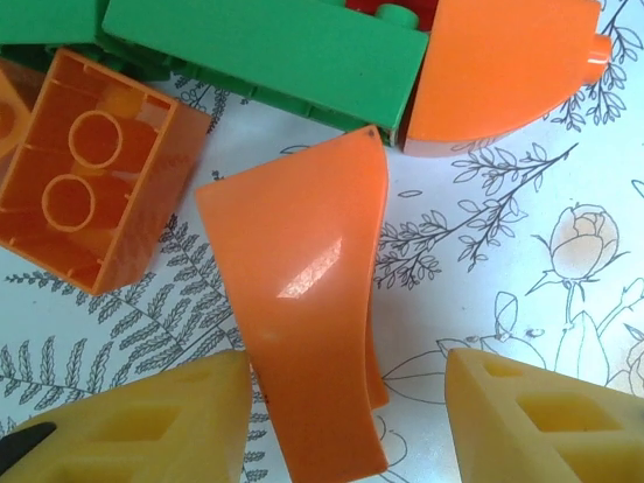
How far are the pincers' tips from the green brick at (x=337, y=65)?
2.4 in

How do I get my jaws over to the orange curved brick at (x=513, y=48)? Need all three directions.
right: 1.2 in, up: 2.4 in and forward: 0.7 in

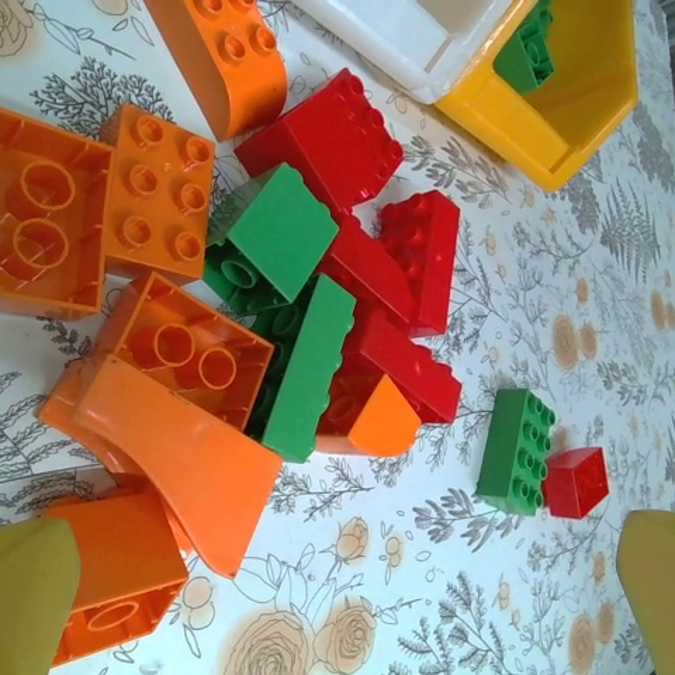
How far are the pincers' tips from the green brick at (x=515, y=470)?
8.7 in

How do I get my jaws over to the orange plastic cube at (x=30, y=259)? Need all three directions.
left: 3.2 in, up: 1.1 in and forward: 2.7 in

